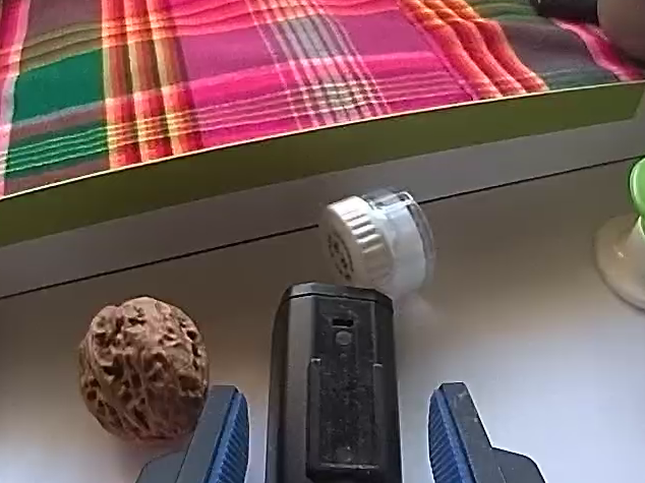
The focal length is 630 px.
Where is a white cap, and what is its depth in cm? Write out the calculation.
Position in the image: (377, 237)
Edge pixels: (368, 195), (389, 293)
Size in the image = √((389 − 368)² + (293 − 195)²) = 100 px
True size ≈ 2.3 cm
Distance from the camera = focal length × true size ÷ size in the image = 630 × 2.3 ÷ 100 = 14.5 cm
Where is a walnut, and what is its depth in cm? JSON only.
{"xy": [140, 352], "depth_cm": 11.5}
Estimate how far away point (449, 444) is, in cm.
10.0
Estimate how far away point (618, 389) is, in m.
0.14
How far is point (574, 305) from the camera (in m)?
0.16
